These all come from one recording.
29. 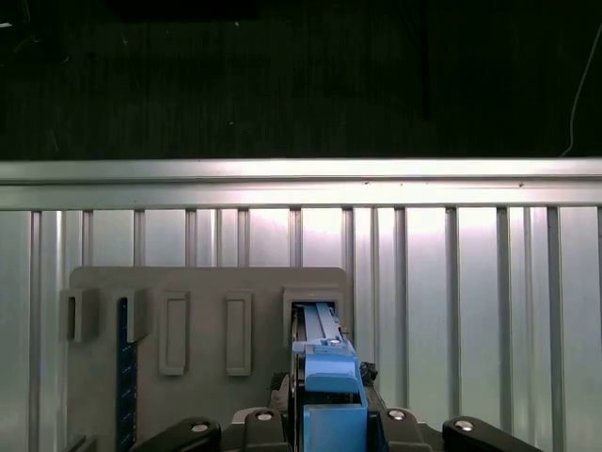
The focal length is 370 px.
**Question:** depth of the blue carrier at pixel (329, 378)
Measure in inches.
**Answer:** In this image, the depth of the blue carrier at pixel (329, 378) is roughly 5 inches.

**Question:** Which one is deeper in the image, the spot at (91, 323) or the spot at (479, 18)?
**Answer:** In terms of distance to the camera, between the spot at (479, 18) and the spot at (91, 323) the larger belongs to the spot at (479, 18).

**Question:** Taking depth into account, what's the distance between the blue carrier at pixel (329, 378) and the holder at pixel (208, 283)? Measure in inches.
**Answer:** The distance of the blue carrier at pixel (329, 378) from the holder at pixel (208, 283) is about 6 inches.

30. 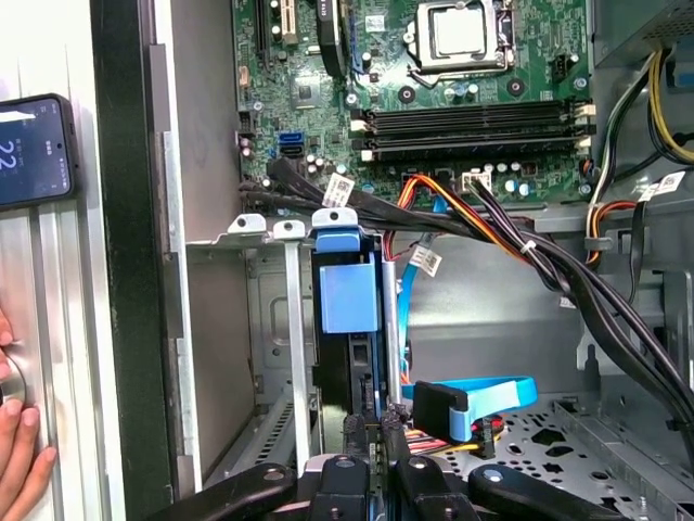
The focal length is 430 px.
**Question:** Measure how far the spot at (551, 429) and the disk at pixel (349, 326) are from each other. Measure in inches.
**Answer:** The distance of the spot at (551, 429) from the disk at pixel (349, 326) is about 8 inches.

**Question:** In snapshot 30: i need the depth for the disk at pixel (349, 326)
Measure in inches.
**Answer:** The disk at pixel (349, 326) appears at a camera distance of 7 inches.

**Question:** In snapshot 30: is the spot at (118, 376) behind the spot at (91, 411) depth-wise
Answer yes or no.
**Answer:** No

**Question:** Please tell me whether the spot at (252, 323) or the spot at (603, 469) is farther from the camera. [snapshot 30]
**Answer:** Ranking the spot at (252, 323) and the spot at (603, 469) by depth, the farther comes out as the spot at (252, 323).

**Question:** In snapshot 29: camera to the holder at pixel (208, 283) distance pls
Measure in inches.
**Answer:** The holder at pixel (208, 283) sits 11 inches from the camera.

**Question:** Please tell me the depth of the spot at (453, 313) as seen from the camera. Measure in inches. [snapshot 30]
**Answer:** The spot at (453, 313) sits 13 inches from the camera.

